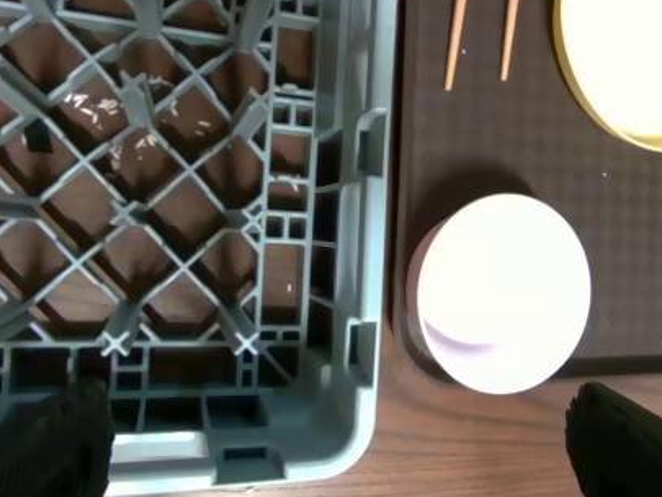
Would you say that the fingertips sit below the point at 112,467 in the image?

no

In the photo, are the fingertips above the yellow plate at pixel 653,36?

no

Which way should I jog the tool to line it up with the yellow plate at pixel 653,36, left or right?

right

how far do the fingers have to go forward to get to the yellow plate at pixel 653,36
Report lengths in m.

approximately 0.363 metres

